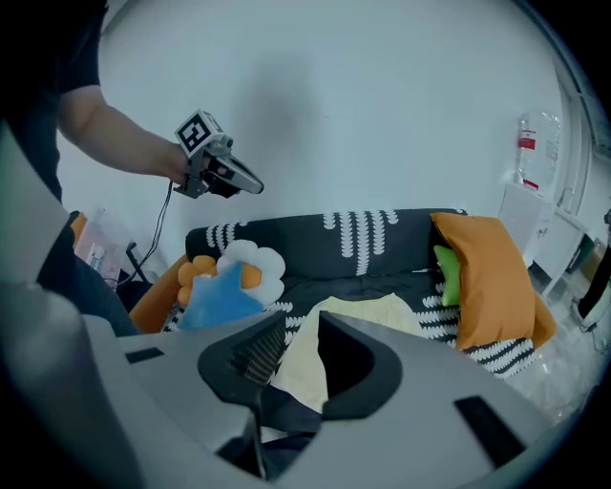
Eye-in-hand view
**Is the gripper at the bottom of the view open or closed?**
The gripper is open.

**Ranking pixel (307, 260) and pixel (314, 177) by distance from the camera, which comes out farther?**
Pixel (307, 260) lies farther out.

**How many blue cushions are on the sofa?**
There is one blue cushion.

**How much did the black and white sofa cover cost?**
Can't tell from the photo.

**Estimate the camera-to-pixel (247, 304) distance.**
I'd say 0.476 m.

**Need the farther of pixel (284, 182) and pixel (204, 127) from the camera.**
Looks like pixel (284, 182).

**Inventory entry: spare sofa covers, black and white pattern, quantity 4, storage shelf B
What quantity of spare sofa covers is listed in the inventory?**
4 covers

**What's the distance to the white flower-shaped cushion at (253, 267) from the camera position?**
Approximately 0.610 m.

